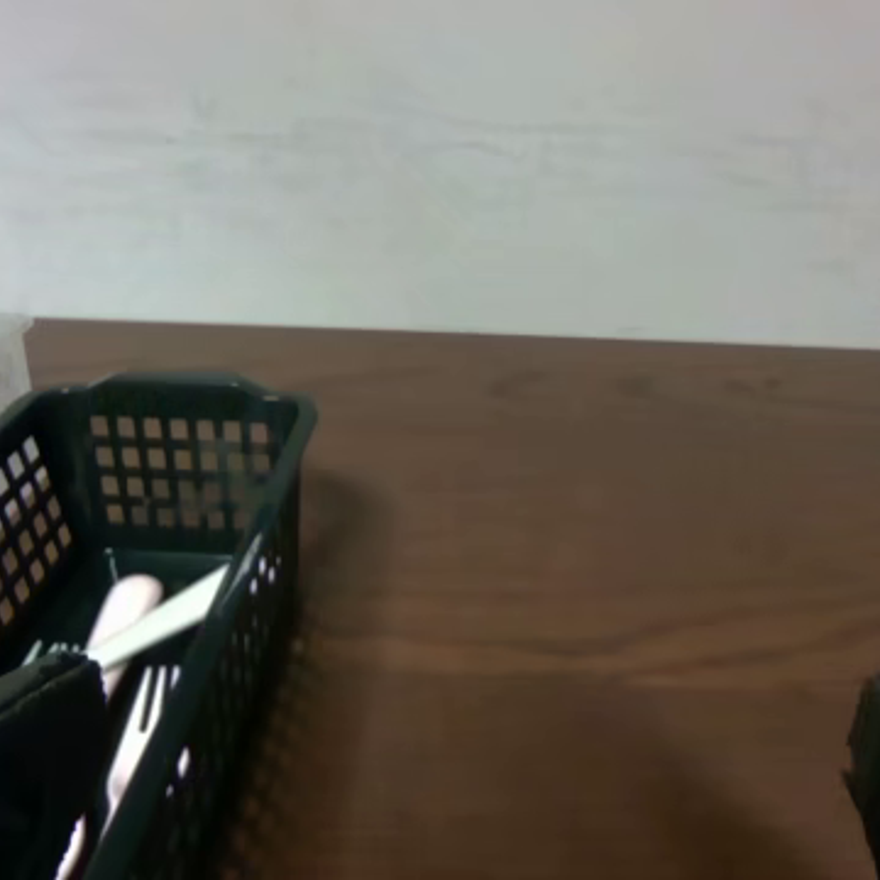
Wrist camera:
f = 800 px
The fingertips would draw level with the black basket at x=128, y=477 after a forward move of 249 mm.
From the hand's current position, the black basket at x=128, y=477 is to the left.
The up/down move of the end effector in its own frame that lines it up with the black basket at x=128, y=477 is 96 mm down.
